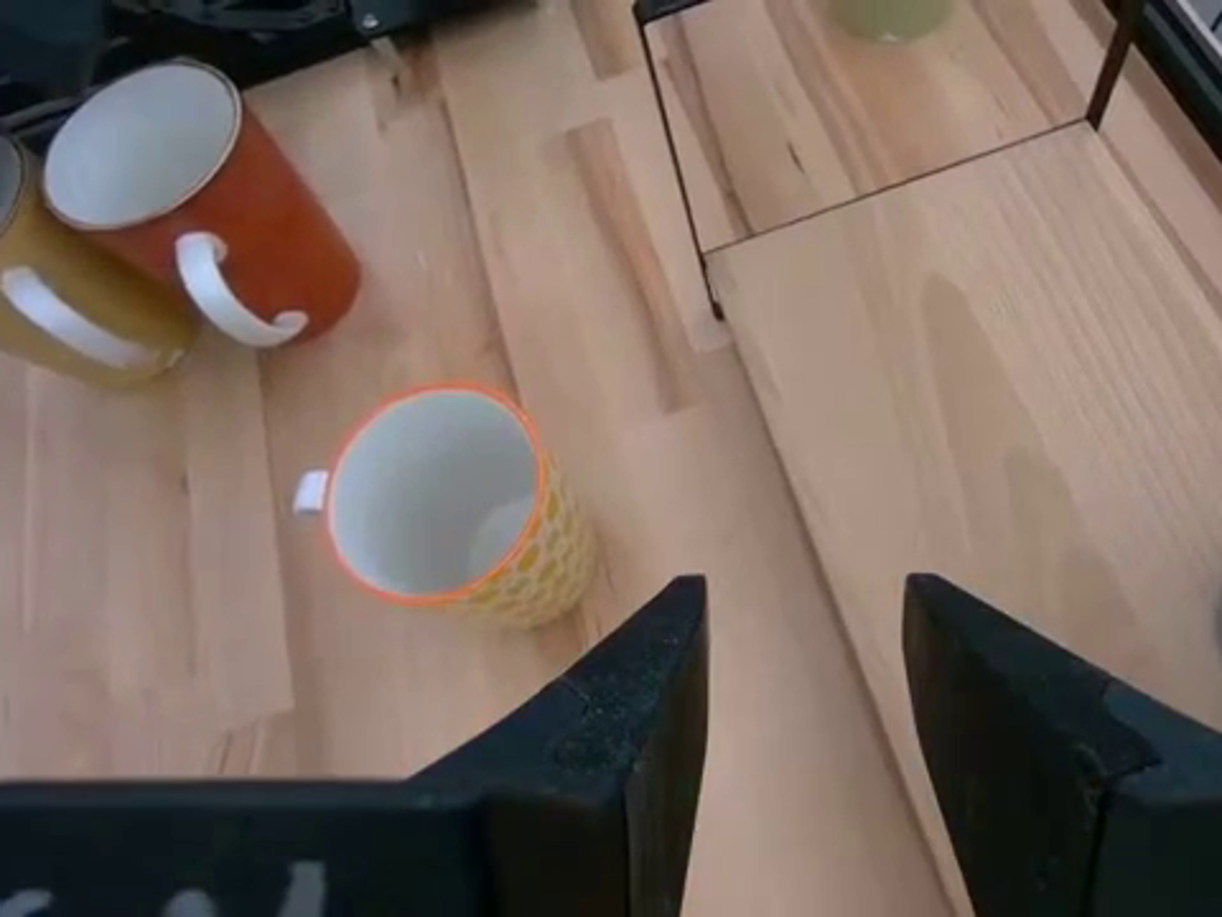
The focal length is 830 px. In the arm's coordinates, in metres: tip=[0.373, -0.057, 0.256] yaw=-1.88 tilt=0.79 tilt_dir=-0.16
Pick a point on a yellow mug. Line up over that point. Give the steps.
Yellow mug: at (39, 294)
Going straight down, the gripper lands at: (855, 763)
Gap right in the picture ≈ -0.354 m
Gap up in the picture ≈ 0.191 m
Picture right, in the arm's axes = (cos(yaw), sin(yaw)) = (cos(-1.88), sin(-1.88)) = (-0.304, -0.953)
Picture up, in the arm's axes = (-sin(yaw), cos(yaw)) = (0.953, -0.304)
Move = gap right · picture right + gap up · picture up = -0.354 · (-0.304, -0.953) + 0.191 · (0.953, -0.304) = (0.290, 0.279) m
Goal = tip + move = (0.373, -0.057) + (0.290, 0.279) = (0.663, 0.222) m
Distance to move = √(0.290² + 0.279²) = 0.402 m
Lined up to begin with (within 0.02 m)? 0.402 ≥ 0.02, so no
